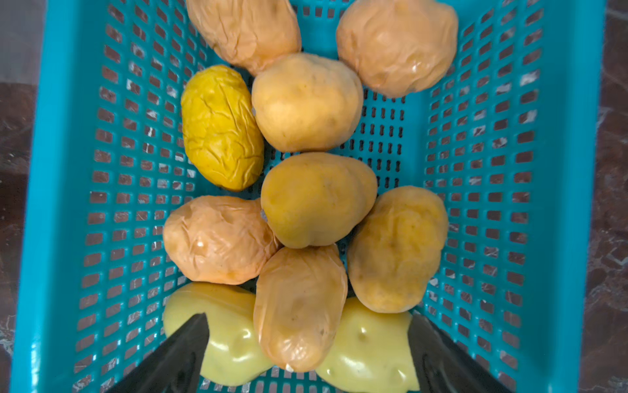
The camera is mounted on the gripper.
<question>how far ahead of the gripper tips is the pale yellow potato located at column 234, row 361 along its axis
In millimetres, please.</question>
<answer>About 24 millimetres along the axis.</answer>
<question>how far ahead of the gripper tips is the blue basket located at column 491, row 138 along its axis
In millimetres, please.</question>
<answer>About 81 millimetres along the axis.</answer>
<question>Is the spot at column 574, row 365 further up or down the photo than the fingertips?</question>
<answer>In the photo, the spot at column 574, row 365 appears further down.</answer>
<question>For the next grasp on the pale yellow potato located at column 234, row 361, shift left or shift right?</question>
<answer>Going by the photo, left.</answer>
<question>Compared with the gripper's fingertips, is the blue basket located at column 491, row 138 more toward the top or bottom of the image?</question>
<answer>The blue basket located at column 491, row 138 is closer to the top edge than the gripper's fingertips.</answer>
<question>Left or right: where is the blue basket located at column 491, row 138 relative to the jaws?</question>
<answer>Right, as far as I can tell.</answer>
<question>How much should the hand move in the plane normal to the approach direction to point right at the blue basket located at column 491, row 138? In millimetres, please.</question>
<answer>It's 117 millimetres to the right and 57 millimetres up.</answer>
